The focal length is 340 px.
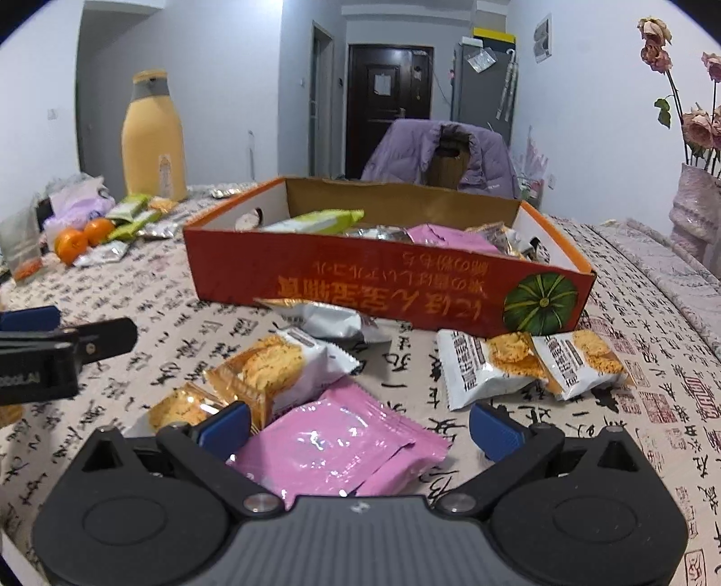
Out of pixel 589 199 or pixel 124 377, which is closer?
pixel 124 377

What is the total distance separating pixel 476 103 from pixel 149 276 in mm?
3035

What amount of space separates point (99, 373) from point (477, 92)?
125.05 inches

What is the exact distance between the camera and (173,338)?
0.756 feet

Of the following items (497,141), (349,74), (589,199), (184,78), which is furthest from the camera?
(349,74)

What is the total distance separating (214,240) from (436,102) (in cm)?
469.3

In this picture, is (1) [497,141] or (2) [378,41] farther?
(2) [378,41]

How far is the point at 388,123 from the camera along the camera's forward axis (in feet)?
13.106

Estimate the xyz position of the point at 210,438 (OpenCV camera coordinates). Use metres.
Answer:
(-0.048, 0.035, 0.094)

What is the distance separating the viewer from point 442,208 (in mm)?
404

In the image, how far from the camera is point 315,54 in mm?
2769

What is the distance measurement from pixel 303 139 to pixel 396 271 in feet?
10.983

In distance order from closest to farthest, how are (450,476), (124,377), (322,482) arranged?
(322,482)
(450,476)
(124,377)

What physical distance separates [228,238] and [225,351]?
84 millimetres

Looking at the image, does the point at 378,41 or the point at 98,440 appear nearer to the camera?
the point at 98,440

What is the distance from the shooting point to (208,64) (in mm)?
2023

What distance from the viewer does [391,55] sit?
3412mm

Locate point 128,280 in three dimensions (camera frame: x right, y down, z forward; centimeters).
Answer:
(-26.3, -5.1, 31.0)

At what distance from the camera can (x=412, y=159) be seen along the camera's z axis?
110.9 centimetres

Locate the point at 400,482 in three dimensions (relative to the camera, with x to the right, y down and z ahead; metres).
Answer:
(0.015, 0.060, 0.117)

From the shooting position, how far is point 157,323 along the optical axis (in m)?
0.245

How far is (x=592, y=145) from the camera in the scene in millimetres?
1055

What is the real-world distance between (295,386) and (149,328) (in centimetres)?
15.9
